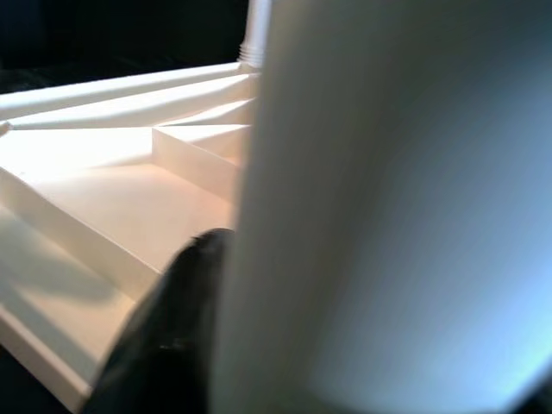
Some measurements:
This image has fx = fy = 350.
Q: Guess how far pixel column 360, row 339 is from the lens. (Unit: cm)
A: around 6.1 centimeters
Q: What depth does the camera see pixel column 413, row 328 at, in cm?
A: around 5.9 centimeters
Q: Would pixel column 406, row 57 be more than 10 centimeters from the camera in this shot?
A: no
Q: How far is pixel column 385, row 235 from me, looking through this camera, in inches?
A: around 2.0 inches
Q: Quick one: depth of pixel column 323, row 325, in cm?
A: around 6.1 centimeters
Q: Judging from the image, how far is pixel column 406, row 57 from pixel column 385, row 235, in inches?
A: around 1.0 inches
